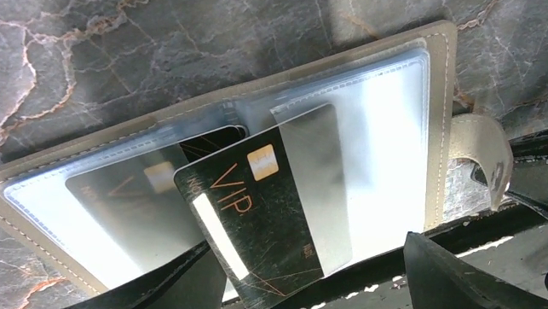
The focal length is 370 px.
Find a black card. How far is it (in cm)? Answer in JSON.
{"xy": [238, 189], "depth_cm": 11.7}
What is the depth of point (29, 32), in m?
0.091
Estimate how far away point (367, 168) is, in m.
0.146
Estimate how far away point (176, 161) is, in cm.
12.2
